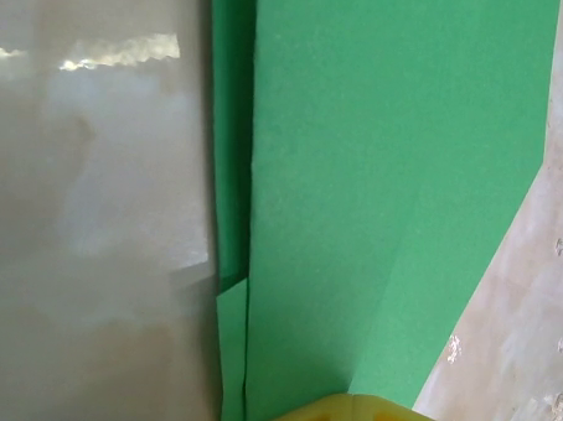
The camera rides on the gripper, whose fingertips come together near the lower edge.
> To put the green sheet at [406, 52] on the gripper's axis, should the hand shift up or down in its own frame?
up
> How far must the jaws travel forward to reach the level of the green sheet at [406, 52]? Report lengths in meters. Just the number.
0.012
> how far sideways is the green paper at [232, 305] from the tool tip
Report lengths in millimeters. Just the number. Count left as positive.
16
